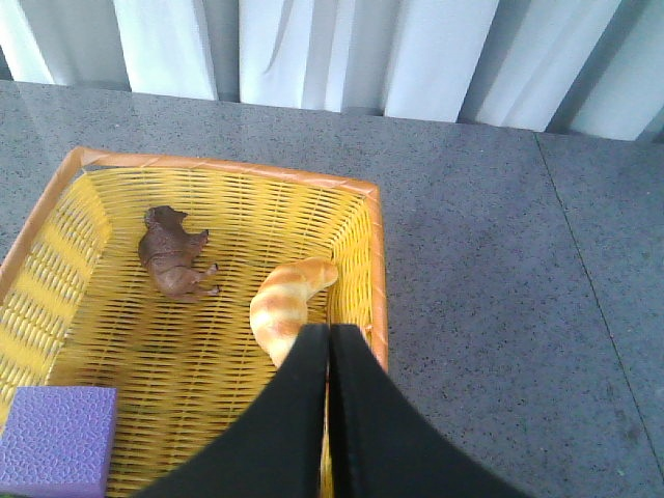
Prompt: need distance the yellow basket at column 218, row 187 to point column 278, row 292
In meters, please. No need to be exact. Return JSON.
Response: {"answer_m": 0.13}

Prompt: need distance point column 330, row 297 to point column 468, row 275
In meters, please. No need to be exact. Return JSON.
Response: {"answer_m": 0.15}

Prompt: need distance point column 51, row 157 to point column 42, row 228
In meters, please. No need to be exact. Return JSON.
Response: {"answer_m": 0.17}

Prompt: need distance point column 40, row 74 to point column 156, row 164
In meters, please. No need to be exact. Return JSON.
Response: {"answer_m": 0.26}

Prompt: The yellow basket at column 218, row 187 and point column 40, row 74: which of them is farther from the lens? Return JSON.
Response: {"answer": "point column 40, row 74"}

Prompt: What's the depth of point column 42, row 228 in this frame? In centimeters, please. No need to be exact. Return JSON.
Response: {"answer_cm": 41}

